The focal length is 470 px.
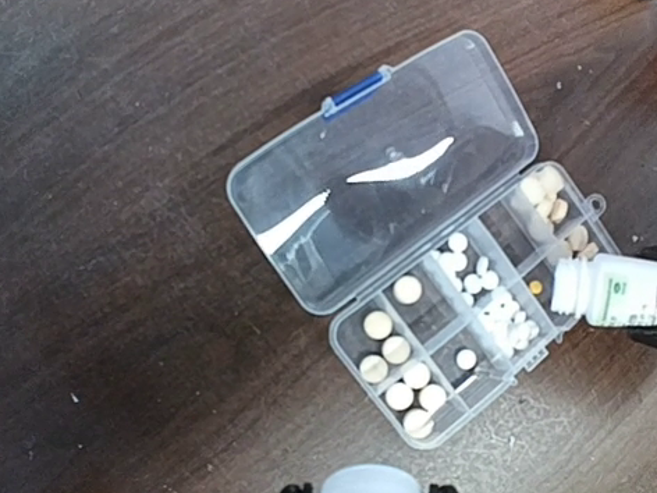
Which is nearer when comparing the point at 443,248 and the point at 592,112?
the point at 443,248

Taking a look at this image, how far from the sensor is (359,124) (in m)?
0.207

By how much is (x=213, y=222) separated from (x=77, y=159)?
7.6 cm

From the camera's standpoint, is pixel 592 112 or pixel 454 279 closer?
pixel 454 279

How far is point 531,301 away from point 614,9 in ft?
0.671

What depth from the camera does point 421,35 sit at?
218 millimetres

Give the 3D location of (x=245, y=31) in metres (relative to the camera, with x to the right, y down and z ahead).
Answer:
(-0.042, -0.106, 0.213)

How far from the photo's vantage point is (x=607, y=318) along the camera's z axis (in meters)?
0.152

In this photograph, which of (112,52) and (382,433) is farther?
(112,52)

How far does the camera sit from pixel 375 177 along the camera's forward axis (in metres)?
0.203

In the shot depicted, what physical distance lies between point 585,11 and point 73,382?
339mm

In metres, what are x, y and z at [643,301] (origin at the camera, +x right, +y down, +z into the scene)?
(0.115, 0.019, 0.143)

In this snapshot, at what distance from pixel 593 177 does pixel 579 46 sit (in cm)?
8.2

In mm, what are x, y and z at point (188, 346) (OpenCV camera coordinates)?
(-58, 41, 185)

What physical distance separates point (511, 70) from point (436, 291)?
0.124 meters

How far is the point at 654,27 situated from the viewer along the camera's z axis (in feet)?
0.772

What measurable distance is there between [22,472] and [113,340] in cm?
8.3

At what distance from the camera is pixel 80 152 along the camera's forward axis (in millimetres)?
198

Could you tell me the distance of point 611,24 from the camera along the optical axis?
23.1cm

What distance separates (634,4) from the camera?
0.237m

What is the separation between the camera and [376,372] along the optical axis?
184 millimetres
